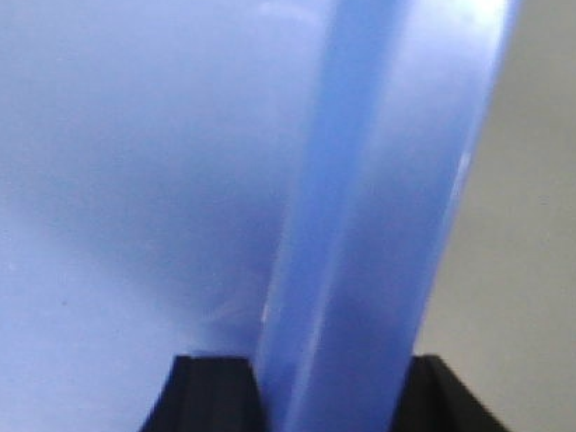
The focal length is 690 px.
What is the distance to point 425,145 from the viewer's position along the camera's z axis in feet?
0.277

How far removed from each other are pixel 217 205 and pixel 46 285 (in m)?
0.041

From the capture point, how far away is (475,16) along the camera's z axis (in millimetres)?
81

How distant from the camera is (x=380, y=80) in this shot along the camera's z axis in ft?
0.306

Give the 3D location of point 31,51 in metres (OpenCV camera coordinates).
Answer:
(-0.050, -0.033, 0.137)

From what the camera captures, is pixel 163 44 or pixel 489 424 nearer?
pixel 489 424

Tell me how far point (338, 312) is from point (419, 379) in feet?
0.056

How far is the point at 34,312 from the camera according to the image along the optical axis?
0.496 feet

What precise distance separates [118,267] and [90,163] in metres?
0.023

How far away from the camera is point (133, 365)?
155 mm

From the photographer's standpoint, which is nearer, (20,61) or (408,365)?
(408,365)

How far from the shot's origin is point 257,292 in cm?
15.0

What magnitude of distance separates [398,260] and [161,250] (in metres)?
0.075

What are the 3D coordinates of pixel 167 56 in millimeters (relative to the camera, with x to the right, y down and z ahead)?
(-24, -32, 138)

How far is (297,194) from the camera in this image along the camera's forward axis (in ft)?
0.463

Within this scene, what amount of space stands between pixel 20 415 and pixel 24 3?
8.9 centimetres

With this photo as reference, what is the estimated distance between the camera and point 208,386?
0.309 feet

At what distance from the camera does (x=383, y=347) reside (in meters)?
0.089

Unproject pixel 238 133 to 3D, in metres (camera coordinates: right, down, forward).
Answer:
(-0.010, -0.017, 0.143)

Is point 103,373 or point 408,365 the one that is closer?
point 408,365
